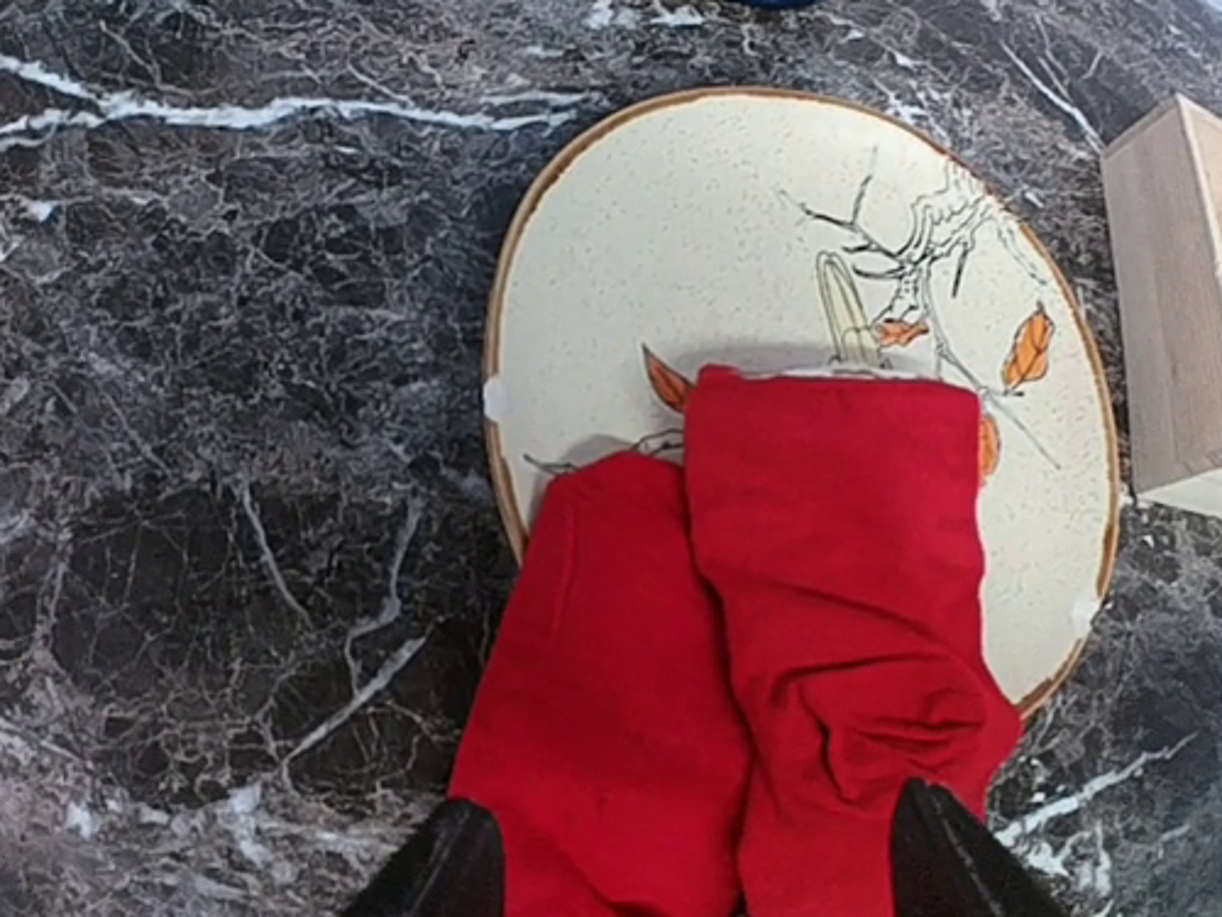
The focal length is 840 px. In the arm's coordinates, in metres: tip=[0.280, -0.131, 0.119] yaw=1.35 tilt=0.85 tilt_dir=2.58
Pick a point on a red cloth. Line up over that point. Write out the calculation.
Red cloth: at (609, 751)
Spot straight below the gripper: (541, 763)
Offset right in the picture: about 0.015 m
Offset up in the picture: about 0.002 m
Picture right, in the arm's axes = (cos(yaw), sin(yaw)) = (cos(1.35), sin(1.35)) = (0.219, 0.976)
Picture up, in the arm's axes = (-sin(yaw), cos(yaw)) = (-0.976, 0.219)
Move = offset right * picture right + offset up * picture up = 0.015 * (0.219, 0.976) + 0.002 * (-0.976, 0.219) = (0.001, 0.015) m
New position = tip + move = (0.280, -0.131) + (0.001, 0.015) = (0.281, -0.116) m
Distance to move = sqrt(0.001^2 + 0.015^2) = 0.015 m
Already lined up (within 0.02 m)? 0.015 < 0.02, so yes
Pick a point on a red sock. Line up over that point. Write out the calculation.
Red sock: at (832, 487)
Spot straight below the gripper: (541, 763)
Offset right in the picture: about 0.067 m
Offset up in the picture: about 0.065 m
Picture right, in the arm's axes = (cos(yaw), sin(yaw)) = (cos(1.35), sin(1.35)) = (0.219, 0.976)
Picture up, in the arm's axes = (-sin(yaw), cos(yaw)) = (-0.976, 0.219)
Move = offset right * picture right + offset up * picture up = 0.067 * (0.219, 0.976) + 0.065 * (-0.976, 0.219) = (-0.049, 0.080) m
New position = tip + move = (0.280, -0.131) + (-0.049, 0.080) = (0.231, -0.051) m
Distance to move = sqrt((-0.049)^2 + 0.080^2) = 0.094 m
Already lined up (within 0.02 m)? 0.094 >= 0.02, so no
